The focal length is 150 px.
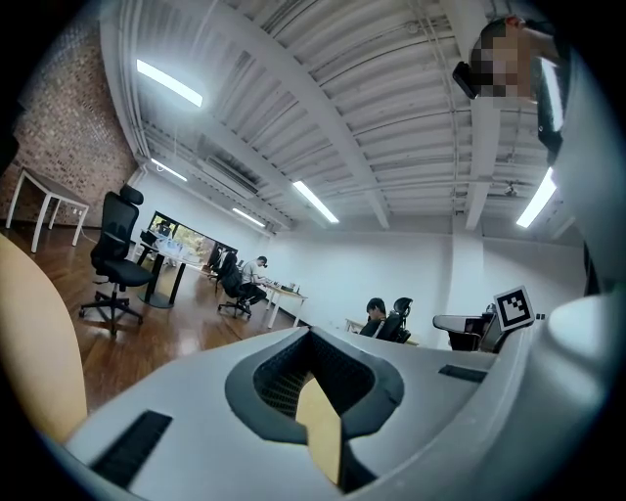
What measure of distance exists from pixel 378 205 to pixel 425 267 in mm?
1421

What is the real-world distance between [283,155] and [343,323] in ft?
11.300

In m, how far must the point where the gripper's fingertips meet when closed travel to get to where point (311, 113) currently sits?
1.888

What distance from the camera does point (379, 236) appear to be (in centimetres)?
307.8

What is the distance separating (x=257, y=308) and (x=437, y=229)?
4.274 metres

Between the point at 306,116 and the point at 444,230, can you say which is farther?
the point at 444,230

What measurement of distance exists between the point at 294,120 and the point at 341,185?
139.0 cm

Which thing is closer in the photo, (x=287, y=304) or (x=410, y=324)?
(x=410, y=324)

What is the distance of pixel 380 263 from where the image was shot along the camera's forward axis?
2.877 meters

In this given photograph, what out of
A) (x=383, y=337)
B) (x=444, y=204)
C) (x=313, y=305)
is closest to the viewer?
(x=383, y=337)

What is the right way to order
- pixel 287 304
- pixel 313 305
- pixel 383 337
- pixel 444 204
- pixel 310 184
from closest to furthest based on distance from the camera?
1. pixel 383 337
2. pixel 444 204
3. pixel 310 184
4. pixel 313 305
5. pixel 287 304

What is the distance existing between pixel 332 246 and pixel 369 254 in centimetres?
103.0

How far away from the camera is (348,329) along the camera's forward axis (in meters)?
1.810

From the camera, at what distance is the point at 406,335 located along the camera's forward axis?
1191 mm

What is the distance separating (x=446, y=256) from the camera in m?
2.110

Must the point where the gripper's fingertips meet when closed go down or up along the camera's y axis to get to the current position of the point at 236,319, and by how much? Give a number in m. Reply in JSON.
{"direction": "down", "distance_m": 1.124}

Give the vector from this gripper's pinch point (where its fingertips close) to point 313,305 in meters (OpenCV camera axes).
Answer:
(0.019, 1.288, 3.397)

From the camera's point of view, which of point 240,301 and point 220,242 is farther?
point 220,242

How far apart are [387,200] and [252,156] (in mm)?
2632

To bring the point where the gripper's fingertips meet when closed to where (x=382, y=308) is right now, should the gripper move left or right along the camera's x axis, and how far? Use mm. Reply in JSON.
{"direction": "right", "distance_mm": 723}

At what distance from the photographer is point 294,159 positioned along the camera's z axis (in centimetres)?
233.8

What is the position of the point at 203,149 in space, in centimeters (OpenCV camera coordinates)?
(-243.1, -229.1, 249.9)

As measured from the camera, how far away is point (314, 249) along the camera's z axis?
4136mm

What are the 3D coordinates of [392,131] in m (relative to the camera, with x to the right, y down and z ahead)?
(0.949, -1.416, 1.347)

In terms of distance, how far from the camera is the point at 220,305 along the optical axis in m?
2.364

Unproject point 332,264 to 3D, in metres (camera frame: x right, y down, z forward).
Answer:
(0.482, 0.334, 3.601)

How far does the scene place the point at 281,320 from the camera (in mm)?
3223
